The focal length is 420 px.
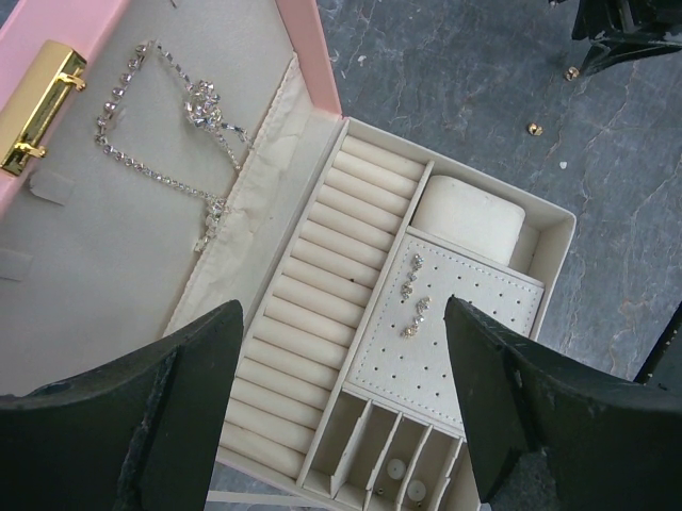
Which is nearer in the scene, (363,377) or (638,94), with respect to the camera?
(363,377)

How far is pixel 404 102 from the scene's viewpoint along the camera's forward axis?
14.53 inches

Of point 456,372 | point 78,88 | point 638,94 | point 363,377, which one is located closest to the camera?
point 78,88

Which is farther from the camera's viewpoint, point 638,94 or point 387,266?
point 638,94

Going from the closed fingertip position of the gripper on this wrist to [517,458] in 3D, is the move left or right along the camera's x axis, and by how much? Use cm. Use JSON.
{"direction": "right", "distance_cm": 3.7}

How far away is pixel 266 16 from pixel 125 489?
0.637 ft

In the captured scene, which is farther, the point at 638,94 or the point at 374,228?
the point at 638,94

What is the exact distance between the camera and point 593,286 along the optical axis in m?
0.352

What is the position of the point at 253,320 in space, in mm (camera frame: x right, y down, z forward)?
(-56, 39, 251)

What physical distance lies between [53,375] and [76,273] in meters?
0.039

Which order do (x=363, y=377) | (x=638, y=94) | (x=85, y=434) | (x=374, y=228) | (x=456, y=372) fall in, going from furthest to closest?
1. (x=638, y=94)
2. (x=374, y=228)
3. (x=363, y=377)
4. (x=456, y=372)
5. (x=85, y=434)

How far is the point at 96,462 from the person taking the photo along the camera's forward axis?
63 millimetres

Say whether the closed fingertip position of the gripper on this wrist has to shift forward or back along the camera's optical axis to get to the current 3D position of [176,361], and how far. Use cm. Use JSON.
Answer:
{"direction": "back", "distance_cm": 5.7}

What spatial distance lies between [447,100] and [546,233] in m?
0.155

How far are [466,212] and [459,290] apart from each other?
0.052 metres

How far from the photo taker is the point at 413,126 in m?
0.366

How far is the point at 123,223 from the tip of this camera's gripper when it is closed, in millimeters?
87

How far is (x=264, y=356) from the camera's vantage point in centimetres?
25.9

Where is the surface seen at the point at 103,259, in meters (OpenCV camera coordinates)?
(-0.089, 0.001, 0.151)

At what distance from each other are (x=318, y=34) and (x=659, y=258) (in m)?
0.343

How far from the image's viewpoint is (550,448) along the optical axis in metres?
0.073

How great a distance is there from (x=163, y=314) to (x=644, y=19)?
33.4 centimetres

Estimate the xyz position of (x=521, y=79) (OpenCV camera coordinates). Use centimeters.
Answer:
(16.0, -16.3, 38.1)

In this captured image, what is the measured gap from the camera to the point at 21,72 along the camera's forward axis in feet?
0.324

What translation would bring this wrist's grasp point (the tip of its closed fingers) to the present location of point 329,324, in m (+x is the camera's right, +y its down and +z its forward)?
(-0.009, 0.024, 0.116)

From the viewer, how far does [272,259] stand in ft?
0.848

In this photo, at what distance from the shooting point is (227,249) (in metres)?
0.225
